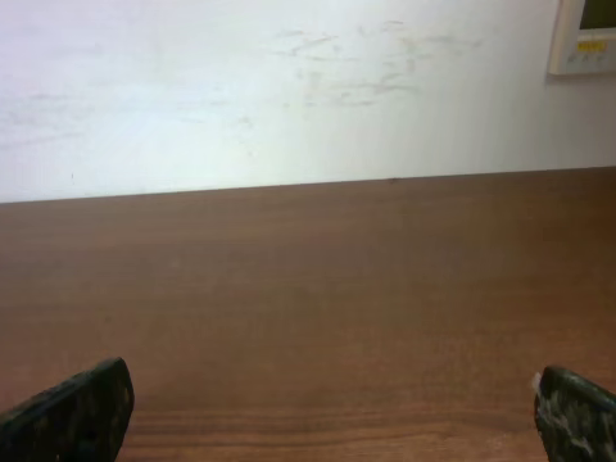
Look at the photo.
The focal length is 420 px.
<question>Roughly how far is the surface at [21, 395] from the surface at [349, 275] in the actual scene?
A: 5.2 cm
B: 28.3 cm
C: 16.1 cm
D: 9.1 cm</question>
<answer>B</answer>
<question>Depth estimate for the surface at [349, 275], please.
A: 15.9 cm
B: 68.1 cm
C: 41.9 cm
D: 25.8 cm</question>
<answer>C</answer>
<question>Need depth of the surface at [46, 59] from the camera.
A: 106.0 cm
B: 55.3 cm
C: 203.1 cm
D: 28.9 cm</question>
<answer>B</answer>
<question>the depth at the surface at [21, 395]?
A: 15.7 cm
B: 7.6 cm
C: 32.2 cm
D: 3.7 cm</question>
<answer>C</answer>
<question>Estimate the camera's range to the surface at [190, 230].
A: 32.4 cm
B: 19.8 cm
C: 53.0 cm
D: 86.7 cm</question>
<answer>C</answer>
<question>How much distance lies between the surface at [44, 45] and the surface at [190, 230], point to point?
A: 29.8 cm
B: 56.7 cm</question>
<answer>A</answer>
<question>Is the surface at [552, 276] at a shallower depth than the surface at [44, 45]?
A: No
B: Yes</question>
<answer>B</answer>
